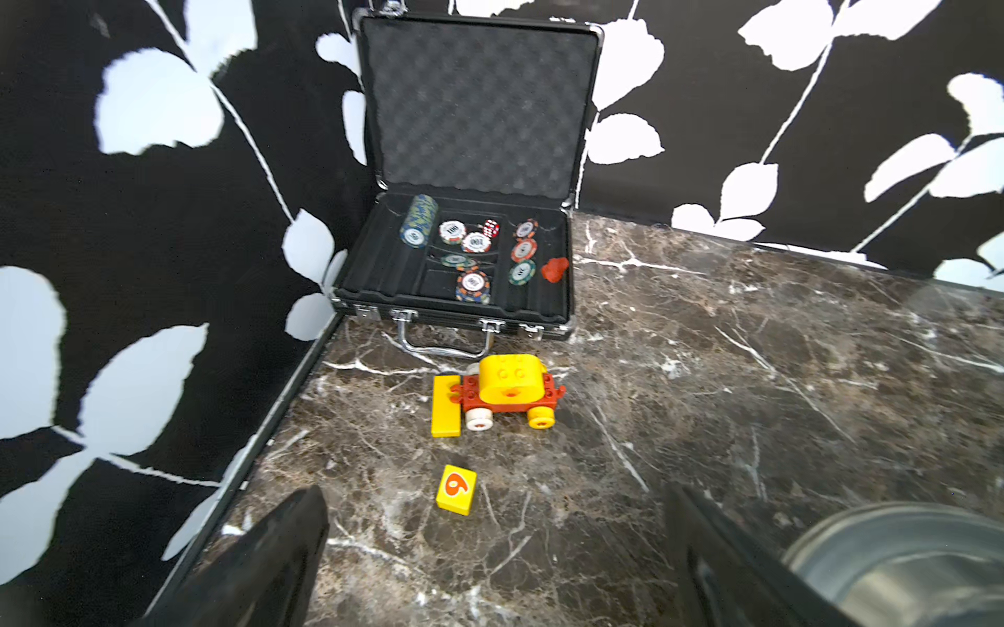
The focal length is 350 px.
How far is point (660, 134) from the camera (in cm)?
50.2
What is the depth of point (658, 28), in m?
0.418
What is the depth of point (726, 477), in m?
0.345
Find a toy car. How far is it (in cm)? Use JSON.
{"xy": [510, 384], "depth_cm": 32.6}
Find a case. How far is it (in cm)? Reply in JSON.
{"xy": [479, 90], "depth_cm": 45.6}
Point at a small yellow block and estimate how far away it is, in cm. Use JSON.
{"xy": [455, 497], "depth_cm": 30.1}
